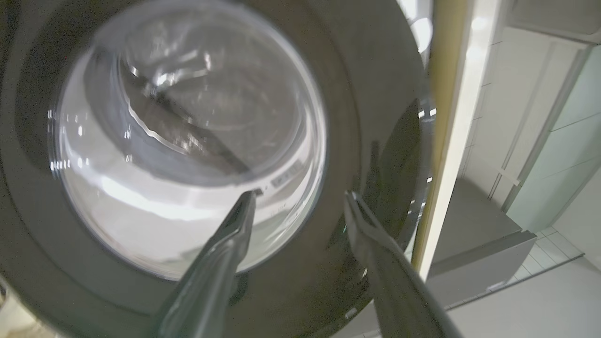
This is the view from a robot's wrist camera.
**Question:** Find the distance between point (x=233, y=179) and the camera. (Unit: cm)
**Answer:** 43.0 cm

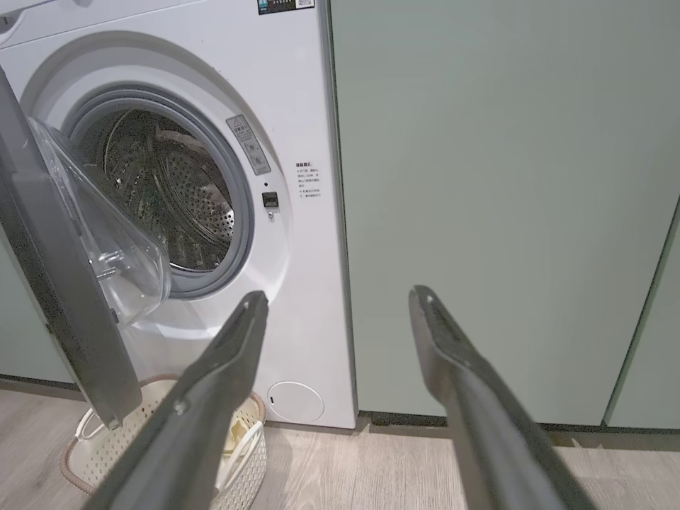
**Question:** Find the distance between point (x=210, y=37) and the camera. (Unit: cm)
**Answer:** 40.8 cm

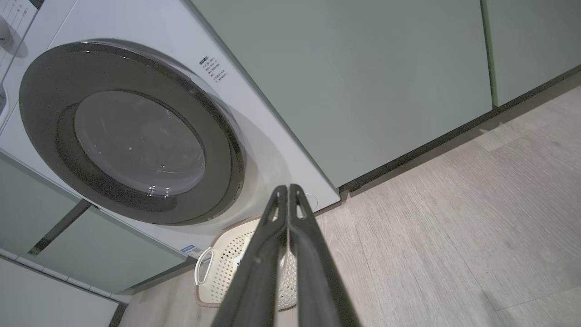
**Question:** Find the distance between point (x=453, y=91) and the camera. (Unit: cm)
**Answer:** 46.4 cm

